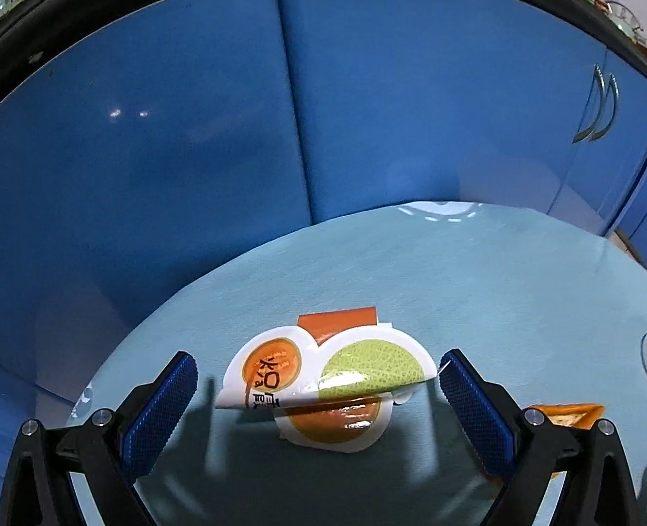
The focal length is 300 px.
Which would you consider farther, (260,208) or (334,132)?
(260,208)

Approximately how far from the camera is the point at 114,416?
0.060m

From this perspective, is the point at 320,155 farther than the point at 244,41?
Yes

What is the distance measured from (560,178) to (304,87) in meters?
0.367

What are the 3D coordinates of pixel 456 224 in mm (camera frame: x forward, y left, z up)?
(184, -88, 26)

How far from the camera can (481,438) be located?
70mm

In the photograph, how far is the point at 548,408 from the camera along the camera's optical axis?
3.75 inches

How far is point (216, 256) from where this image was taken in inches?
7.52

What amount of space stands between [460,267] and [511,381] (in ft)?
0.233

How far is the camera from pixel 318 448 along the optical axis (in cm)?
10.7

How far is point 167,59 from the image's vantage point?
0.093m

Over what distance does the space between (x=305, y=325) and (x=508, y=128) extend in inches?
9.10

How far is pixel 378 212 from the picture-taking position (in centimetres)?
20.0

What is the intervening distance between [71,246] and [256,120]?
13.2 cm

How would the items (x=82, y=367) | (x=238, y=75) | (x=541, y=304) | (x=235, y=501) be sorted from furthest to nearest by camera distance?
(x=82, y=367) > (x=541, y=304) > (x=238, y=75) > (x=235, y=501)

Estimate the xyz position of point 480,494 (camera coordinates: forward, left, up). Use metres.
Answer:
(0.085, -0.068, -0.097)

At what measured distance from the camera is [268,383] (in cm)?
9.4
